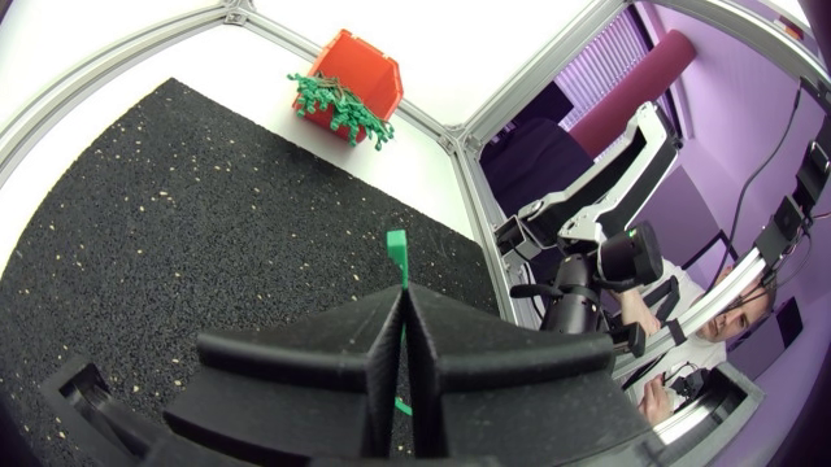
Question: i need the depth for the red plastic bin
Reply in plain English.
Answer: From where the picture was taken, the red plastic bin is about 549 millimeters away.

